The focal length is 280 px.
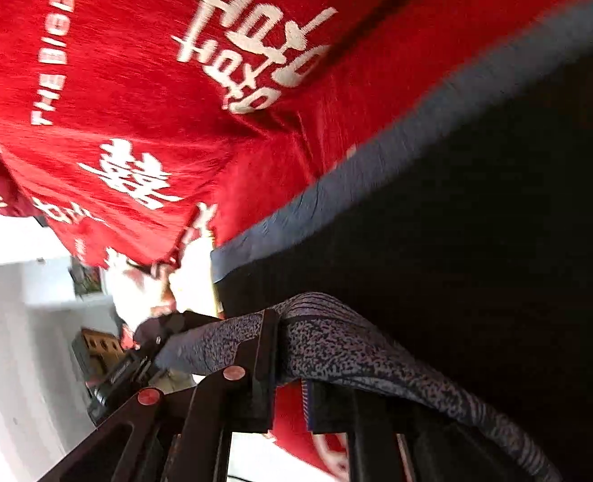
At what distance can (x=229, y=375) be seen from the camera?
0.08m

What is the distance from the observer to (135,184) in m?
0.41

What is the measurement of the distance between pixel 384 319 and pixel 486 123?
0.457ft

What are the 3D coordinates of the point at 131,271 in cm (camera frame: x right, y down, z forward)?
(-66.0, 11.8, 96.3)

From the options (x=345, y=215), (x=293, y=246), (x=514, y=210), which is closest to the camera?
(x=514, y=210)

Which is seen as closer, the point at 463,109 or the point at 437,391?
the point at 437,391

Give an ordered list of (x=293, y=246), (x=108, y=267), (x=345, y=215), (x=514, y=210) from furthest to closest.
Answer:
(x=108, y=267) > (x=293, y=246) > (x=345, y=215) > (x=514, y=210)

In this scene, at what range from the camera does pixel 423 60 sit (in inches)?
6.16

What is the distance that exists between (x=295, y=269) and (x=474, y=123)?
7.68 inches

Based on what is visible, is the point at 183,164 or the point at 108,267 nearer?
the point at 183,164

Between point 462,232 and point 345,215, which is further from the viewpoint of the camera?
point 345,215

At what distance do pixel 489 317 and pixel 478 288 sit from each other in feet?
0.06

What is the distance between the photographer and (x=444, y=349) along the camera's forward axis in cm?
13.8

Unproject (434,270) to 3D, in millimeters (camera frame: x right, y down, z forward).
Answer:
(81, 17, 148)

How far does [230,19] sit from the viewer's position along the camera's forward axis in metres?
0.17

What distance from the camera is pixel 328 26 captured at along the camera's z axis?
166 millimetres

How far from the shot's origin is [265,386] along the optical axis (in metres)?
0.08

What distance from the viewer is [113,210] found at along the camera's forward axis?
53.9cm

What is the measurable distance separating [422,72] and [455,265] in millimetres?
138

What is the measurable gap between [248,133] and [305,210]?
0.446 ft

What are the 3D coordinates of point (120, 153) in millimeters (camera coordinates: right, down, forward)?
(-250, -128, 325)

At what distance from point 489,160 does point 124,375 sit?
1.015 feet

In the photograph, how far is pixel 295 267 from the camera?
0.853 feet
